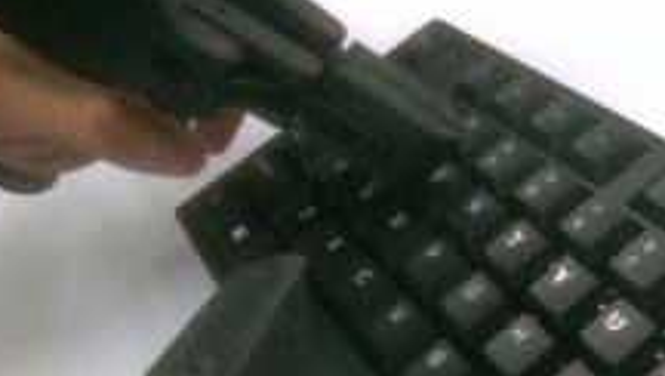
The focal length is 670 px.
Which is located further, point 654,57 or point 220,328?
point 654,57

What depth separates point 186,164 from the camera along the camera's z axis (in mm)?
212

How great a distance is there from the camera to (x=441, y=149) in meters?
0.19

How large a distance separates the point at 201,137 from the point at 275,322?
0.14 m

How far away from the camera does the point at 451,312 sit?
16.9 cm

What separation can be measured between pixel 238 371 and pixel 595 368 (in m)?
0.10

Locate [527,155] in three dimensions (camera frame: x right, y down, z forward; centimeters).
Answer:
(5.8, -1.0, 19.5)

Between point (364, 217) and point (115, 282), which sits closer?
point (364, 217)

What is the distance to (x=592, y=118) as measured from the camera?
7.78 inches

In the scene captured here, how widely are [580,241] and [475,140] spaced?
0.183ft

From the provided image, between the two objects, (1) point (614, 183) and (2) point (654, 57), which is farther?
(2) point (654, 57)

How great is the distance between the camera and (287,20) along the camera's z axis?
0.20 m

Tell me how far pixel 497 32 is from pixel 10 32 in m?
0.18

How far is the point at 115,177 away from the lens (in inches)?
12.57

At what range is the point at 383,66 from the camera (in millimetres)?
200

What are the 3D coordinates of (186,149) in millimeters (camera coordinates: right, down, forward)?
(-42, -11, 208)

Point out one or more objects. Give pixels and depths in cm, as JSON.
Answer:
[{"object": "keyboard", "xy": [521, 257], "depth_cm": 17.1}]

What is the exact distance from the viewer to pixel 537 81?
220mm
